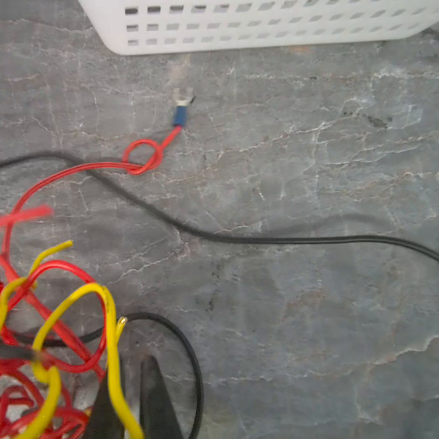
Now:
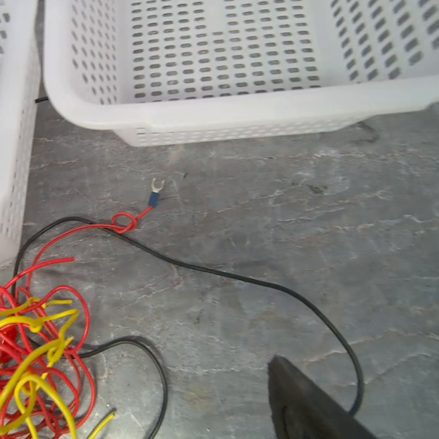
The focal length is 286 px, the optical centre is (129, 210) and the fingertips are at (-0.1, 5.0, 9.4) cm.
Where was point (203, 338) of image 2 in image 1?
[218, 332]
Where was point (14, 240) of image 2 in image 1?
out of view
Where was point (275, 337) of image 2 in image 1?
[324, 329]
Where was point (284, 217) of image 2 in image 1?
[334, 159]
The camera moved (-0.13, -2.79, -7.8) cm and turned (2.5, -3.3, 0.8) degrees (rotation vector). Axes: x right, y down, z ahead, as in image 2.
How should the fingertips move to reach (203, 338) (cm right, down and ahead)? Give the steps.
Match in image 1: (218, 332)
Lens distortion: small
Corrected for the turn = (218, 332) rotated by (-2.5, 3.3, -0.8) degrees = (240, 348)
Disparity in x = 240 - 203 = 37 px
Pixels from centre = 240 - 129 = 111 px
Depth = (focal length · move right - pixels from centre · move ahead) / disparity = (286 · (-0.13) - 111 · (-7.8)) / 37 = (-37.18 - (-865.8)) / 37 = 828.62 / 37 = 22.4 cm
Right of the camera ≈ 5.8 cm
Down from the camera ≈ 9.4 cm
Offset = (right, down, depth) - fingertips = (5.8, 9.4, 22.4) - (-0.1, 5.0, 9.4) = (5.9, 4.4, 13.0) cm
Between the fingers? no
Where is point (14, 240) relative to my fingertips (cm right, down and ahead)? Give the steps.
Match in image 1: out of view, so can't triangulate
Depth by eye ≈ 22.9 cm
Right of the camera = (x - centre x) · depth / focal length = (14 - 129) · 22.9 / 286 = -9.2 cm
Down from the camera = (y - centre y) · depth / focal length = (240 - 210) · 22.9 / 286 = 2.4 cm
Offset = (right, down, depth) - fingertips = (-9.2, 2.4, 22.9) - (-0.1, 5.0, 9.4) = (-9.1, -2.6, 13.5) cm
Between the fingers? no
